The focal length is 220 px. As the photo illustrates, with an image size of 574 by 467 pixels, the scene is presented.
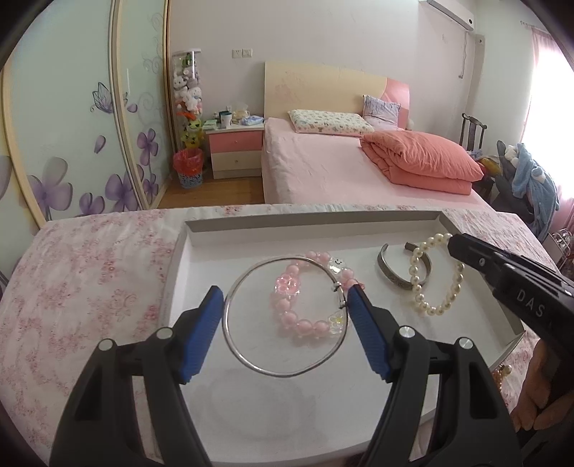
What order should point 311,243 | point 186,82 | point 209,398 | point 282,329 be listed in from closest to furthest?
1. point 209,398
2. point 282,329
3. point 311,243
4. point 186,82

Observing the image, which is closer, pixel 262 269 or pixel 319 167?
pixel 262 269

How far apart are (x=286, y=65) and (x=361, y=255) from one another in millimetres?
1944

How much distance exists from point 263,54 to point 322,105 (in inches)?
28.61

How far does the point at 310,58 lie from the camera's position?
4.930ft

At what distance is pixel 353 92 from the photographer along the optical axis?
5.515 feet

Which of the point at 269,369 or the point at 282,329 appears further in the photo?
the point at 282,329

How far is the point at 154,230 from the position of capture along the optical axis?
24.2 centimetres

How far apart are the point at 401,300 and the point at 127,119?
1.54 m

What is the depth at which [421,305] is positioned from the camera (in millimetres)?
174

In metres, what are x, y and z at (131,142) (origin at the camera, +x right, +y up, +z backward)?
(-0.979, 0.580, -1.049)

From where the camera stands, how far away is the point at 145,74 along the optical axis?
1029 millimetres

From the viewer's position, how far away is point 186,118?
1.57 m

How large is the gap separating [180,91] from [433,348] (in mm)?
2001

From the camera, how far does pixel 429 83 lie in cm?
165.0

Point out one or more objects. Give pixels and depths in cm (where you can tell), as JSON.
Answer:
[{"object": "open silver cuff", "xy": [393, 275], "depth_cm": 19.7}, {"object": "thin silver bangle", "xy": [251, 363]}, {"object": "white tray", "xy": [312, 225], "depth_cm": 23.2}, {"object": "pink bead bracelet", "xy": [305, 325]}]

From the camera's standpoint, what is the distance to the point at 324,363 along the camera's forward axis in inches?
5.56

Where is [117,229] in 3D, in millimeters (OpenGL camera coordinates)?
(-232, 7, -239)
